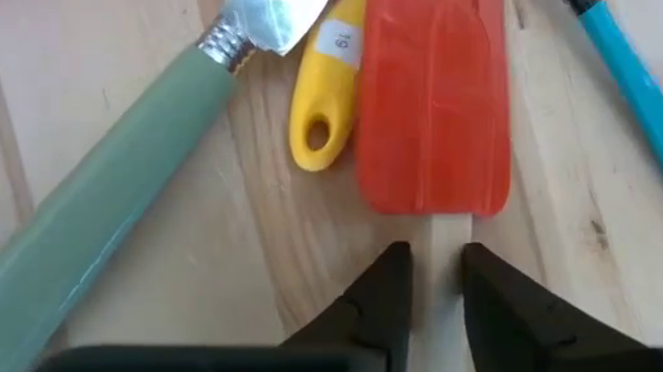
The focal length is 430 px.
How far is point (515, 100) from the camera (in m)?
0.131
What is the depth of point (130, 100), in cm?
9.9
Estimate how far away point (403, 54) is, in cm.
9.6
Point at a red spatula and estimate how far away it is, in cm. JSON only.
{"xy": [433, 80], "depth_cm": 9.7}
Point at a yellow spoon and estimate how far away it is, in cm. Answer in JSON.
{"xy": [326, 74], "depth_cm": 10.3}
